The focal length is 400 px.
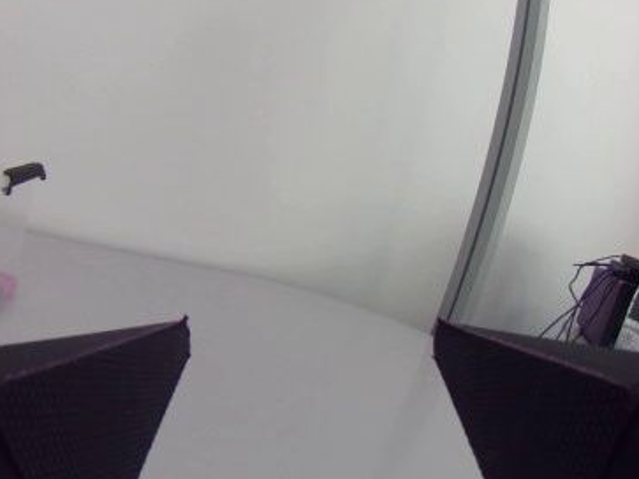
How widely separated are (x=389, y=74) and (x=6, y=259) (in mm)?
789

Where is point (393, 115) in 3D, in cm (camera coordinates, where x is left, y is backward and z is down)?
(-16.3, -83.9, -27.2)

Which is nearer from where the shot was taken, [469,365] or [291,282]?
[469,365]

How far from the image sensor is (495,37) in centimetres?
86.7

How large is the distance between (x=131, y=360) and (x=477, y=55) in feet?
3.350

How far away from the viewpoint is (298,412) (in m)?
0.401

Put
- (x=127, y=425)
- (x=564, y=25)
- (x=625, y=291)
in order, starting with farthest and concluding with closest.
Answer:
(x=564, y=25) > (x=625, y=291) > (x=127, y=425)

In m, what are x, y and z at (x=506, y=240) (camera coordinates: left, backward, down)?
(-0.529, -1.052, 0.005)

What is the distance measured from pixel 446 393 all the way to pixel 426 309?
50.3 centimetres

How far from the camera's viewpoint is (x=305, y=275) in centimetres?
87.4

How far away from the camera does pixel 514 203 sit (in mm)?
1031

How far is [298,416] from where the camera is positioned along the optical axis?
39.6 cm

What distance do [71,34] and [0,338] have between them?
589mm

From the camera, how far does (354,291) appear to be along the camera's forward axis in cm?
92.2

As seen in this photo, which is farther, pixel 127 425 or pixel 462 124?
pixel 462 124

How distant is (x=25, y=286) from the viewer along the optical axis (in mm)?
456

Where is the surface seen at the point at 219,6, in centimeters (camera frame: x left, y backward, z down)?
(19.7, -67.2, -45.6)

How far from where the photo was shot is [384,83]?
81.4 centimetres

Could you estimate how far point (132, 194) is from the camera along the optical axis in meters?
0.717

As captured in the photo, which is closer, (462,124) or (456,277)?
(456,277)

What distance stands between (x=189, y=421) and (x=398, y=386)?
29.0 cm

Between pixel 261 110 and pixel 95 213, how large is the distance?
389 mm

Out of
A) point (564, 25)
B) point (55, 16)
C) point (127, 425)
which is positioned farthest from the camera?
point (564, 25)
